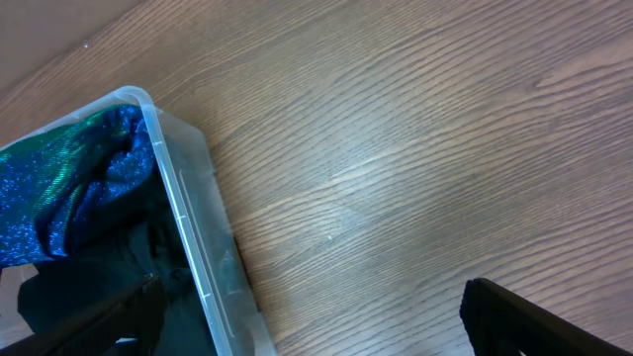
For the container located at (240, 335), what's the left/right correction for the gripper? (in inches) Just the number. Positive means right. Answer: -3.2
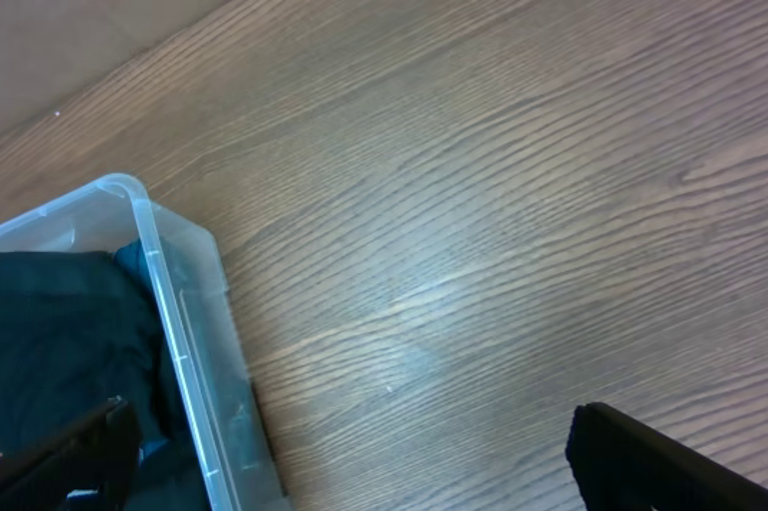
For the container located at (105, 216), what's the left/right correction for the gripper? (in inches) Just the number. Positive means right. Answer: -8.4
